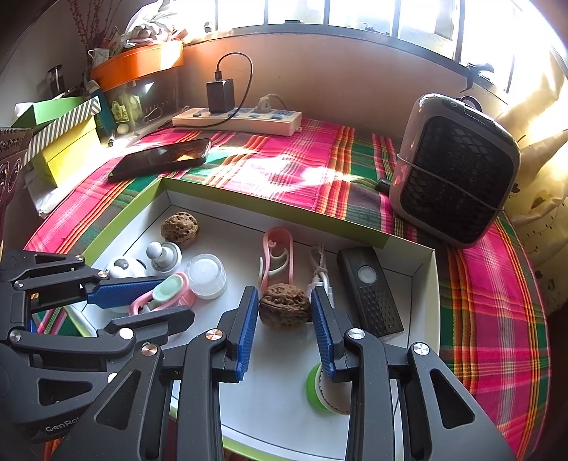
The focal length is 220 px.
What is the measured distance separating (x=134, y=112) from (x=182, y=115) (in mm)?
158

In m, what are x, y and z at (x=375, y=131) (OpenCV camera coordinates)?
(0.194, -0.224, 0.390)

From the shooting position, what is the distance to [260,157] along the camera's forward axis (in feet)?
0.879

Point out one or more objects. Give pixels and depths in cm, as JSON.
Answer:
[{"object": "black remote", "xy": [369, 287], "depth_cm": 12.3}, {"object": "brown walnut", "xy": [284, 310], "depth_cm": 11.1}]

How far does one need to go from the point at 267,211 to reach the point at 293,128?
0.228 m

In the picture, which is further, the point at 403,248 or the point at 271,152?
the point at 271,152

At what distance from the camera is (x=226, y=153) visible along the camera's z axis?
27.7 cm

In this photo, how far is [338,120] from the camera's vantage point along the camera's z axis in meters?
0.409

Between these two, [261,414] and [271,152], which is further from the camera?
[271,152]

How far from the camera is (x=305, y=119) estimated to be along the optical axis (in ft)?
1.303

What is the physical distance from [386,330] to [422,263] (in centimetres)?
6.5

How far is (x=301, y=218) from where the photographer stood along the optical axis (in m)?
0.154

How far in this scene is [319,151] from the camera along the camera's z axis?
293 mm

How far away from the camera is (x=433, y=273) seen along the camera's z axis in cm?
11.8

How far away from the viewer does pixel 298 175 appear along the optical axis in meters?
0.240

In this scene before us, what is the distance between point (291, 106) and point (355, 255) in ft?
1.369

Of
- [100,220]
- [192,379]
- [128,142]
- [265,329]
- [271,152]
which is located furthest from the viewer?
[128,142]

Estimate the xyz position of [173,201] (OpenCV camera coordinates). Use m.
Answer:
(-0.109, -0.037, 0.197)
